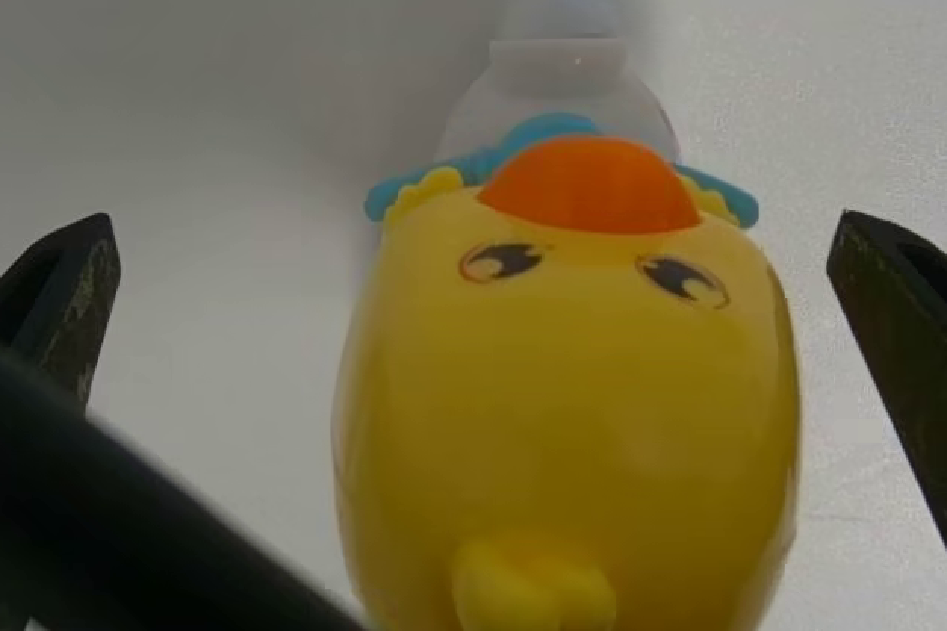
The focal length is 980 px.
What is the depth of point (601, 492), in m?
0.08
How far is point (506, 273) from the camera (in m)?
0.09
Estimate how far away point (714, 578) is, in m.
0.08
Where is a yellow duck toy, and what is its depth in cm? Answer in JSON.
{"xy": [569, 425], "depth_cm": 8.2}
